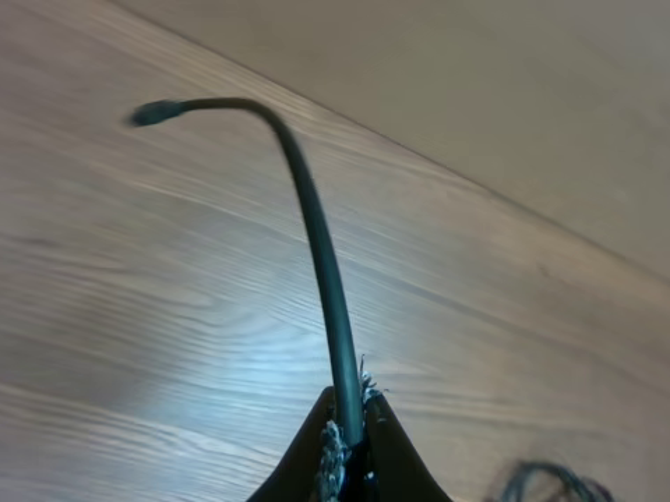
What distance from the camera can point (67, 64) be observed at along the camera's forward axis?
45.9 cm

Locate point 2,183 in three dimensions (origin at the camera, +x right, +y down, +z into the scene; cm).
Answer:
(-29.8, -6.1, 41.9)

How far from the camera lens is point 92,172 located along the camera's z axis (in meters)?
0.446

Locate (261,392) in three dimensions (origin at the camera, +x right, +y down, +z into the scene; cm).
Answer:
(-7.2, 14.1, 45.4)

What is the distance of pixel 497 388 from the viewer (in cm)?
54.4

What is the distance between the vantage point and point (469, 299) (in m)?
0.558

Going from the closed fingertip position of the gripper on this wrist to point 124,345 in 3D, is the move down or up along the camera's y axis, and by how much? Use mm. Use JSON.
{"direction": "down", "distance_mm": 53}

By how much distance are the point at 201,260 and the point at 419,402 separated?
284 millimetres

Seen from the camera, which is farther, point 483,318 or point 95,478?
point 483,318

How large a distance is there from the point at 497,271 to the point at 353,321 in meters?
0.213

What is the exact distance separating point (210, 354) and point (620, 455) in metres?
0.554

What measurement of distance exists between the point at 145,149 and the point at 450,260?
1.198 ft

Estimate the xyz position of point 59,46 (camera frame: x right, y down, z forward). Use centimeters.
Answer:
(-27.2, -20.2, 45.9)

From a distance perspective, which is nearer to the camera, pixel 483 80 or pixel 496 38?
pixel 496 38

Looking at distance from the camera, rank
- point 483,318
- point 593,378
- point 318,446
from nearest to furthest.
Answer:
point 318,446
point 483,318
point 593,378

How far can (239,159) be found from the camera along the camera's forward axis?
19.55 inches

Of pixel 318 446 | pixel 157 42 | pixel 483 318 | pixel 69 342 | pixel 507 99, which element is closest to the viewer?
pixel 318 446

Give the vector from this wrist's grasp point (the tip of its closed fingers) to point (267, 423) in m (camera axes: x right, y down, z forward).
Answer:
(-0.070, 0.136, 0.355)

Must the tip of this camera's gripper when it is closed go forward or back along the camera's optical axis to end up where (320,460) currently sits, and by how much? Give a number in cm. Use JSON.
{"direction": "back", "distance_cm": 3.1}

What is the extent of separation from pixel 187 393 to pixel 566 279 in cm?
50.6

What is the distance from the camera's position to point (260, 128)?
1.677 feet

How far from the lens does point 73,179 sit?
439 mm

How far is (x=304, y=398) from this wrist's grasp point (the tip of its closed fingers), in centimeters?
39.2

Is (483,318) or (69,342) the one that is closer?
(69,342)

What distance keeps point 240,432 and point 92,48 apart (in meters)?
0.413

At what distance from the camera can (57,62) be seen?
0.456 meters

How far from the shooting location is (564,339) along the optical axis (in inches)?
23.40
